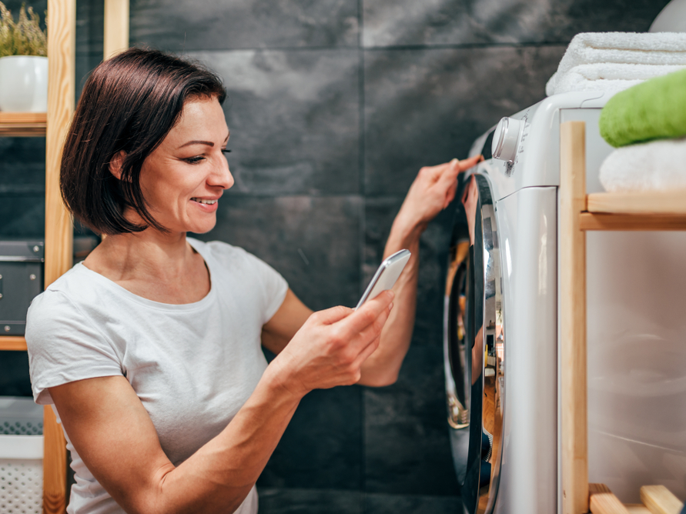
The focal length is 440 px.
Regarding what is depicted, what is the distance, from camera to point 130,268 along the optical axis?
0.84 m

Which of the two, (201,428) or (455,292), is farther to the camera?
(455,292)

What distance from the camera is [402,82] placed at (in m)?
1.21

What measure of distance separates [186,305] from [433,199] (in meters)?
0.58

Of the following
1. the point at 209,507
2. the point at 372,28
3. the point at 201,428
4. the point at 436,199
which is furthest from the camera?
the point at 372,28

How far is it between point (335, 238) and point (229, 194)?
0.33m

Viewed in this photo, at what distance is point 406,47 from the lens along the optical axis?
47.3 inches

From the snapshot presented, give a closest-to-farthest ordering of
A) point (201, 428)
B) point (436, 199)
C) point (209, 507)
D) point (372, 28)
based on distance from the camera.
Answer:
point (209, 507)
point (201, 428)
point (436, 199)
point (372, 28)

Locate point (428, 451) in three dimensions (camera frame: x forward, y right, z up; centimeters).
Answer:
(123, 24, -54)

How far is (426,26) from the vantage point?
1196 mm

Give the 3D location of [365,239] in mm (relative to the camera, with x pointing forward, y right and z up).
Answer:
(1235, 62, 48)

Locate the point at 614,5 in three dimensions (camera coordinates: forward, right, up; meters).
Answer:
(1.15, 0.71, 0.65)

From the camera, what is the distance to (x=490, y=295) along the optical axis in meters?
0.70

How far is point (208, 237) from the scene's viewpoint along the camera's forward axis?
126cm

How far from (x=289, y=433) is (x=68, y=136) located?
92 cm

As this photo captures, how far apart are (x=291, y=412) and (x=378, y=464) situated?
0.67 meters

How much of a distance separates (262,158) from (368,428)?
2.68 ft

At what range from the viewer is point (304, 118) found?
1.23m

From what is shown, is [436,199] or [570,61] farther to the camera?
[436,199]

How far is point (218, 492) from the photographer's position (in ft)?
2.24

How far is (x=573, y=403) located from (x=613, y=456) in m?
0.15

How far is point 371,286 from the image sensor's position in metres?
0.66

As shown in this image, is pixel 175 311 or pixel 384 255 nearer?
pixel 175 311
